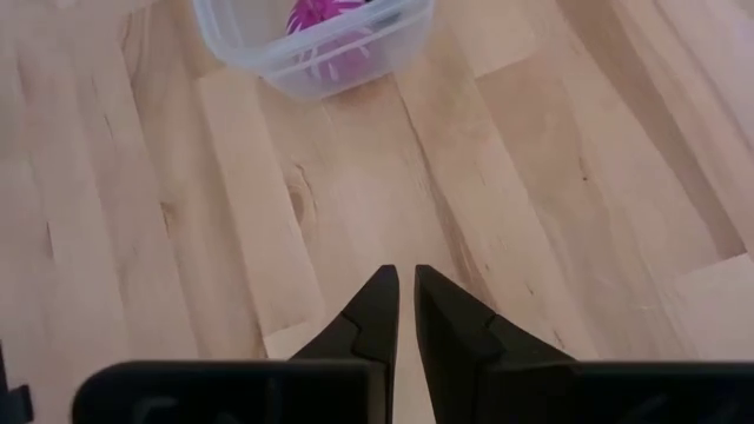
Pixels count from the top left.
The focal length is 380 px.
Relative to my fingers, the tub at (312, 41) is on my left.
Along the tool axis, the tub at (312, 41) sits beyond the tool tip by 9.6 centimeters.
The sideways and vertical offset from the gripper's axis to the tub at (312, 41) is 4.0 centimeters to the left and 6.9 centimeters up.
